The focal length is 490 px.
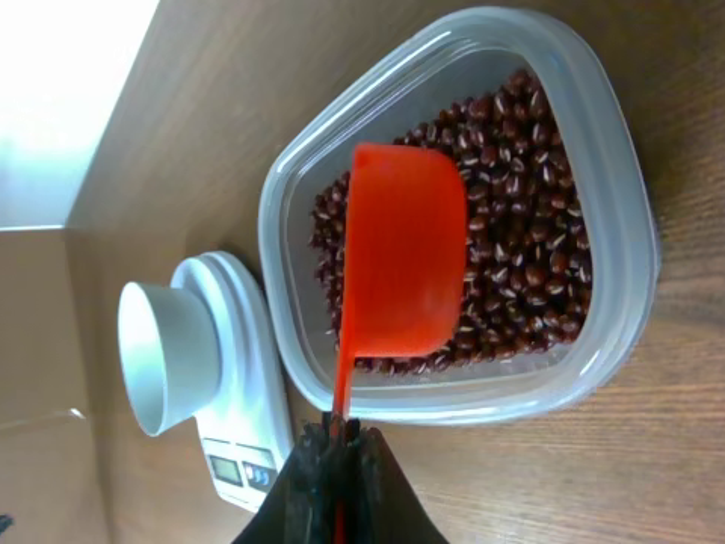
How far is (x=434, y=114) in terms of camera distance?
0.589 ft

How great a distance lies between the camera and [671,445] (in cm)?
17.4

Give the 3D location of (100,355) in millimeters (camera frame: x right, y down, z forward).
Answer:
(-493, 158, 906)

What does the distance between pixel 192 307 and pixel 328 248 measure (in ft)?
0.579

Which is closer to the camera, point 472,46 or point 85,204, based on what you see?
point 472,46

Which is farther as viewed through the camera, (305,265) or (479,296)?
(305,265)

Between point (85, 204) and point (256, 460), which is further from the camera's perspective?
point (85, 204)

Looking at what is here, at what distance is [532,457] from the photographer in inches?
8.54

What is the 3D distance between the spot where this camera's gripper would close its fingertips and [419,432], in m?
0.187

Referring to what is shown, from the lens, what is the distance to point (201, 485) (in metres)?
0.544

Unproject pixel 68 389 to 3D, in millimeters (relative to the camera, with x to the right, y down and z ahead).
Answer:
(-628, 250, 1027)

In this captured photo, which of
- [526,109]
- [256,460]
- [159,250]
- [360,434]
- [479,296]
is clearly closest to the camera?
[360,434]

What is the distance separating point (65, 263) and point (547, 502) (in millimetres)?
1156

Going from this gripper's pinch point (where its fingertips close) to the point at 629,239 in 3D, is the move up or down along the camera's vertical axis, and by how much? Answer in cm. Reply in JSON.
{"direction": "up", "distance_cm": 4.2}

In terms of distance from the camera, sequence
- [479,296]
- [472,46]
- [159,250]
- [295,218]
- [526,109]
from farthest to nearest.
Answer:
1. [159,250]
2. [295,218]
3. [479,296]
4. [526,109]
5. [472,46]

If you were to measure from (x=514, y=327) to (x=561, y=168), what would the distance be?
0.184 feet

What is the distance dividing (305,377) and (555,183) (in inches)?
5.04

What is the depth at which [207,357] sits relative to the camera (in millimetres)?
358

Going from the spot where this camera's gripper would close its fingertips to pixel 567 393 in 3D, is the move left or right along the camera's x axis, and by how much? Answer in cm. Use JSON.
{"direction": "right", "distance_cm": 5.5}

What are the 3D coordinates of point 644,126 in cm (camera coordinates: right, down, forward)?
(9.8, -5.1, 17.1)

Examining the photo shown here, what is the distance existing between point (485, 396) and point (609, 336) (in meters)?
0.043

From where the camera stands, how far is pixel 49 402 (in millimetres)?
1000

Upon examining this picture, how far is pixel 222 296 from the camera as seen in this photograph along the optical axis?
1.191 ft

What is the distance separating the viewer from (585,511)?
7.88 inches

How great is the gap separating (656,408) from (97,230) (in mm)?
869

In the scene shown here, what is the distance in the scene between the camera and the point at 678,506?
0.174m

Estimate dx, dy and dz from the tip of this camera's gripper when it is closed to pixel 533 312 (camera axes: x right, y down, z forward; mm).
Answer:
(62, -21, 76)
